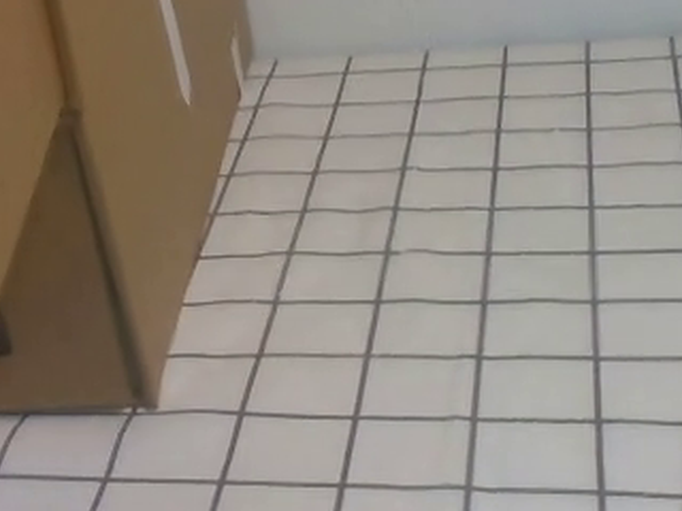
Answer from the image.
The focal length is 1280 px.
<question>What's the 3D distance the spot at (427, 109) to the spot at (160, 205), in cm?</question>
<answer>22.2 cm.</answer>
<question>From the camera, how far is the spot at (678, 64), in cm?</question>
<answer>73.5 cm.</answer>
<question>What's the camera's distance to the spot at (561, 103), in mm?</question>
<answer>716 mm.</answer>
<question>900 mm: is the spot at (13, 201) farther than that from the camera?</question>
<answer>No.</answer>
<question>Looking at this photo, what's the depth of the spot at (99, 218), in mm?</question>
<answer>473 mm.</answer>
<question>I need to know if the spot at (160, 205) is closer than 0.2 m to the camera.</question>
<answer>No.</answer>
